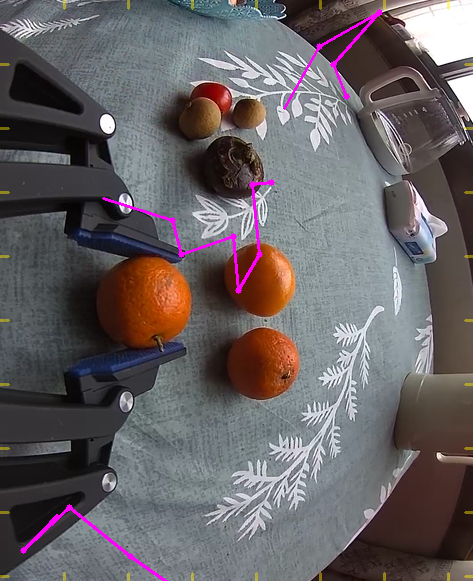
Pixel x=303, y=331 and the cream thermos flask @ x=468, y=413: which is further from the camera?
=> the cream thermos flask @ x=468, y=413
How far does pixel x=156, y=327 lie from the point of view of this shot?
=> 0.095 m
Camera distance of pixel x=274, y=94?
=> 0.231 m
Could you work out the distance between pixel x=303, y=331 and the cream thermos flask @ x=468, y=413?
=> 0.282 m
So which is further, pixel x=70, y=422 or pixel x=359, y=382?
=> pixel x=359, y=382
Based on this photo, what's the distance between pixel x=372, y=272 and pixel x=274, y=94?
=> 0.225 m
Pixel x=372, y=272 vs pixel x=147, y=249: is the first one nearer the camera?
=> no
